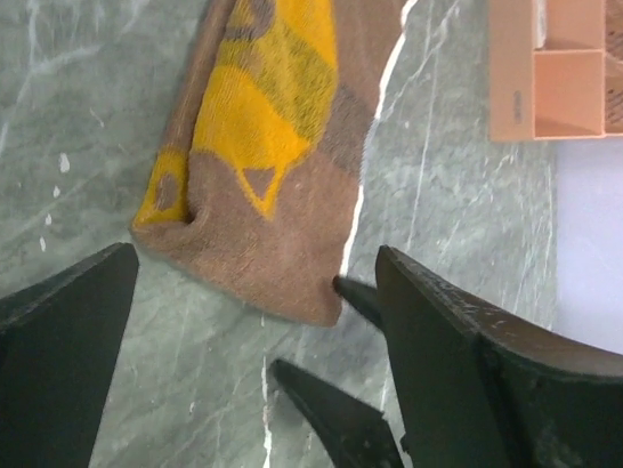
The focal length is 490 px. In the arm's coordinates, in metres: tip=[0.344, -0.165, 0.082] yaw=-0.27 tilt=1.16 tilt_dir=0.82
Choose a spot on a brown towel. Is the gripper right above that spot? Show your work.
Brown towel: pixel (245, 214)
Going straight down, the gripper lands at: (124, 245)
Offset right in the image ≈ 0.047 m
Offset up in the image ≈ 0.014 m
Image right, in the arm's axes = (cos(yaw), sin(yaw)) = (cos(-0.27), sin(-0.27)) = (0.964, -0.267)
Image up, in the arm's axes = (-sin(yaw), cos(yaw)) = (0.267, 0.964)
Move = offset right × image right + offset up × image up = 0.047 × (0.964, -0.267) + 0.014 × (0.267, 0.964) = (0.049, 0.001) m
New position = tip + move = (0.344, -0.165) + (0.049, 0.001) = (0.393, -0.164) m
Length of the move = √(0.049² + 0.001²) = 0.049 m
Lined up (within 0.02 m)? 0.049 ≥ 0.02, so no
